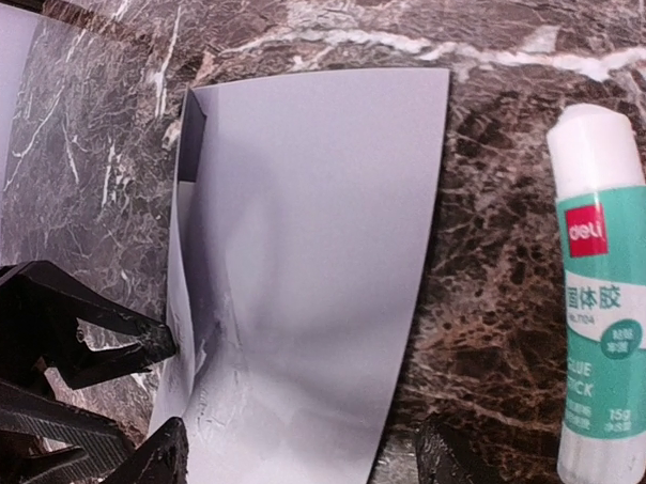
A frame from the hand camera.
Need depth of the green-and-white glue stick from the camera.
5.4 cm.
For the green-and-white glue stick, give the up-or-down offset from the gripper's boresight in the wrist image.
Up 7.5 cm.
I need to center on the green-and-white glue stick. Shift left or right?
Right.
